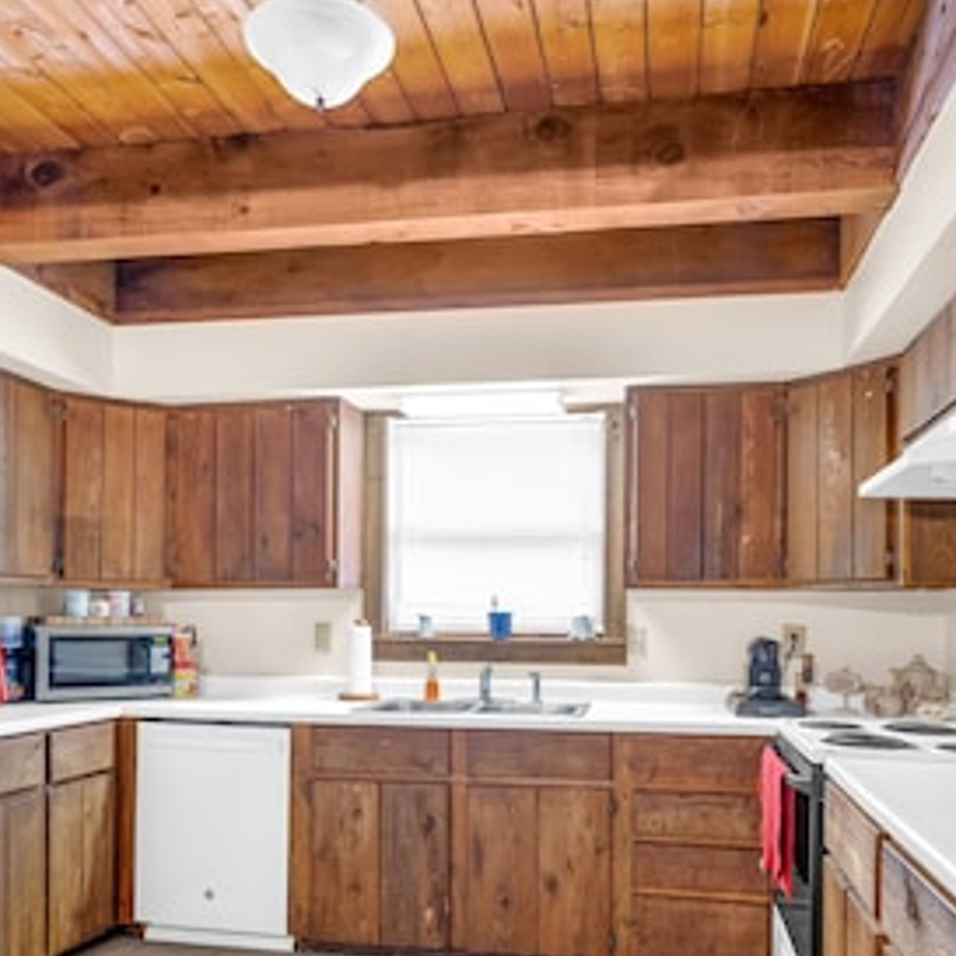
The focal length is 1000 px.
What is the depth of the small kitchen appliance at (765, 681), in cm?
371.3
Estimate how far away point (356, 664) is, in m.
4.043
